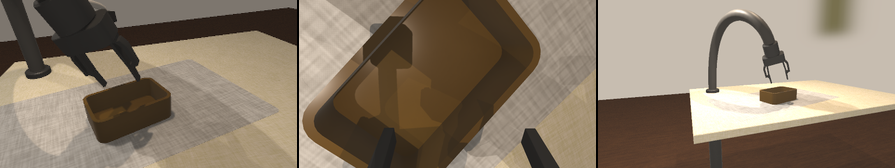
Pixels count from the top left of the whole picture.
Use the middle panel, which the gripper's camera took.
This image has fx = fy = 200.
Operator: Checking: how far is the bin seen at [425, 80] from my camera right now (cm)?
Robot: roughly 22.0 centimeters
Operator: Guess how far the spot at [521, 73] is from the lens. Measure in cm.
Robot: roughly 18.9 centimeters
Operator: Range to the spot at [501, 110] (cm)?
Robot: roughly 25.8 centimeters
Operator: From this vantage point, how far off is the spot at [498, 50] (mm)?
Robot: roughly 237 millimeters
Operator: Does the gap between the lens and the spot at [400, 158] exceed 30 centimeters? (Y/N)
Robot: N
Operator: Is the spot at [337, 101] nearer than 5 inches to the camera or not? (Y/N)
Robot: N
